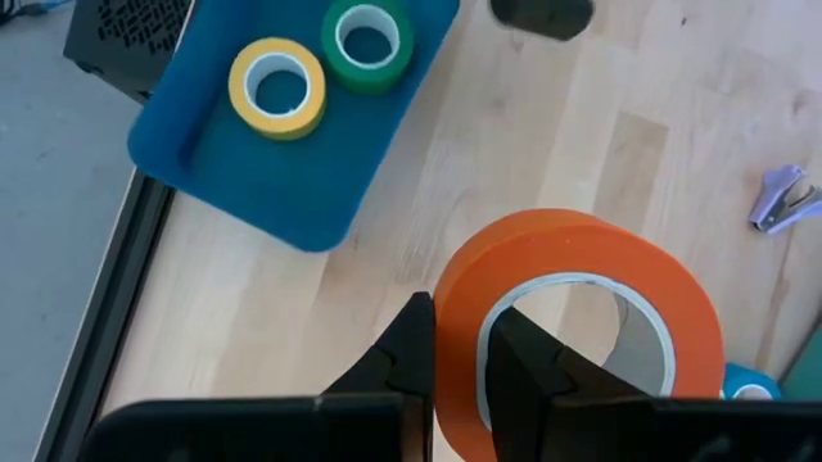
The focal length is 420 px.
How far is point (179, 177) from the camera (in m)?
0.27
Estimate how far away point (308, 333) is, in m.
0.30
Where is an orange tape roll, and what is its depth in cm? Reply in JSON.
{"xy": [546, 248], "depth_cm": 8.9}
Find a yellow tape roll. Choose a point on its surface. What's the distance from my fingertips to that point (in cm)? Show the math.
Where the fingertips would meet: pixel (452, 308), depth ≈ 11.0 cm
Yellow tape roll: pixel (272, 55), depth ≈ 27.0 cm
Ahead = object depth − fingertip depth = 27.0 − 11.0 = 16.0 cm
Right of the fingertips ≈ -10.2 cm
Down from the fingertips ≈ -13.6 cm
Total distance = √(ahead² + right² + down²) = √(16.0² + (-10.2)² + (-13.6)²) = 23.3 cm
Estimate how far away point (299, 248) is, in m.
0.29
